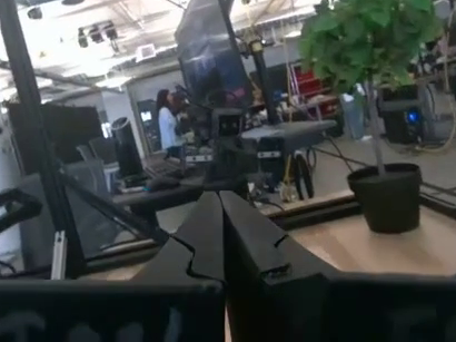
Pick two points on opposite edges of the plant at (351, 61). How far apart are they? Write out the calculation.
Physical span ≈ 19.2 cm
Endpoints: (299, 40), (406, 83)
Span in pixels = sqrt((406 - 299)^2 + (83 - 40)^2) = 115 px
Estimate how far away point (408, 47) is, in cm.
54.9
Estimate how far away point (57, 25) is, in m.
4.467
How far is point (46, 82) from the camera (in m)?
4.497
